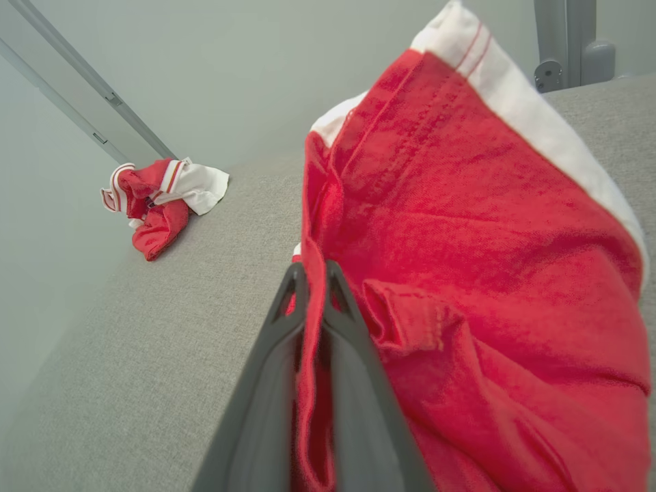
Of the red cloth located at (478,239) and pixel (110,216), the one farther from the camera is pixel (110,216).
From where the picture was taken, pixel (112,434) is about 26.1 centimetres away.
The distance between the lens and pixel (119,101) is 82.1 centimetres.
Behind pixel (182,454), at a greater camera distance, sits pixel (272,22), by 33.8 centimetres.
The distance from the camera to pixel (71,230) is 75.7 centimetres.
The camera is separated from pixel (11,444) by 33.9 centimetres.
